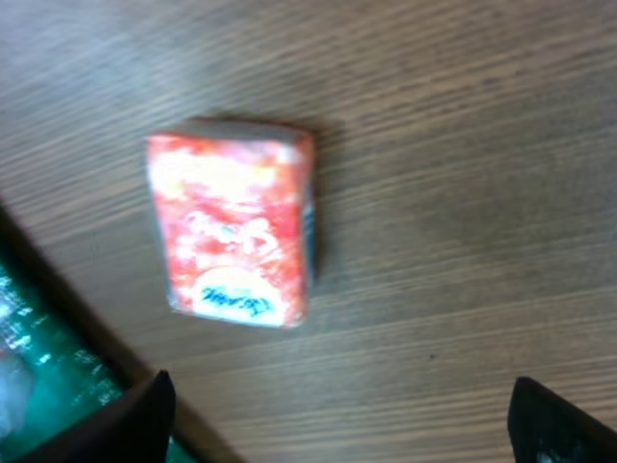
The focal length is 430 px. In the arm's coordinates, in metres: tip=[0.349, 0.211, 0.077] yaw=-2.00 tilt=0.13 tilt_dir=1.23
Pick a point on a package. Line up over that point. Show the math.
Package: at (228, 167)
Where the gripper would land: (371, 231)
Error right in the image ≈ -0.048 m
Error up in the image ≈ 0.032 m
Image right, in the arm's axes = (cos(yaw), sin(yaw)) = (cos(-2.00), sin(-2.00)) = (-0.416, -0.909)
Image up, in the arm's axes = (-sin(yaw), cos(yaw)) = (0.909, -0.416)
Move = error right * image right + error up * image up = -0.048 * (-0.416, -0.909) + 0.032 * (0.909, -0.416) = (0.049, 0.030) m
Target = tip + move = (0.349, 0.211) + (0.049, 0.030) = (0.398, 0.241) m
Distance to move = sqrt(0.049^2 + 0.030^2) = 0.057 m
Lined up before moving (within 0.02 m)? 0.057 >= 0.02, so no
